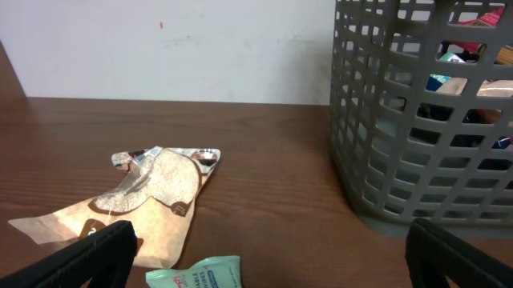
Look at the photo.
the cream snack pouch located at column 150, row 200 left/right of gripper - left
remaining stroke from the gripper tips to the teal wipes packet located at column 214, row 273 - 8.3 centimetres
side offset from the jaws to the teal wipes packet located at column 214, row 273 - left: 3.8 centimetres
